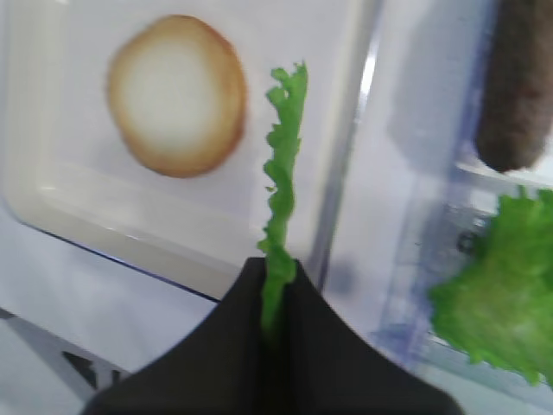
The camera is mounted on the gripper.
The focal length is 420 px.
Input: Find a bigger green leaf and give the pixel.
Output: (505, 293)
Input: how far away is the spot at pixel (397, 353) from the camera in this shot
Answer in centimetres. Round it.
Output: 25 centimeters.
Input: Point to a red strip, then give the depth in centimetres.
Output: Not in view.
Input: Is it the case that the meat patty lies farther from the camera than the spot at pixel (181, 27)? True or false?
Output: False.
